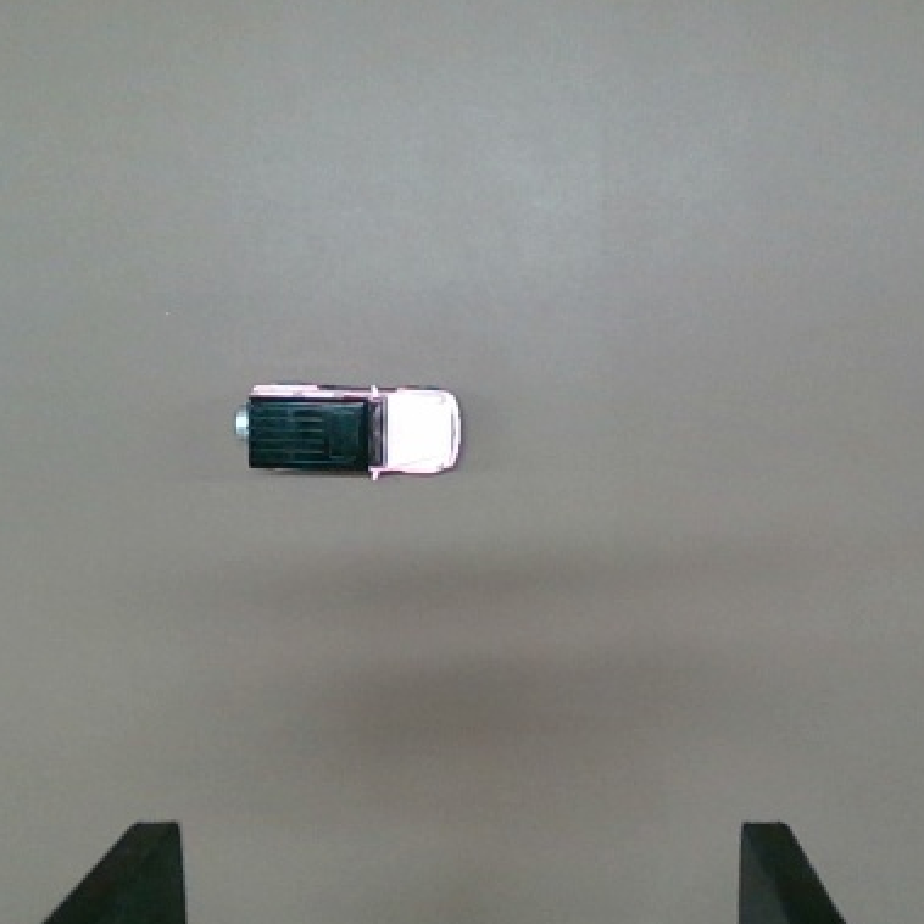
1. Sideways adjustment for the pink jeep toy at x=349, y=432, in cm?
left: 9.2 centimeters
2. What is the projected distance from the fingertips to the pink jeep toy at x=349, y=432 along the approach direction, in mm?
393 millimeters
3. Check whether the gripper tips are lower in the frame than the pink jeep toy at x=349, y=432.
yes
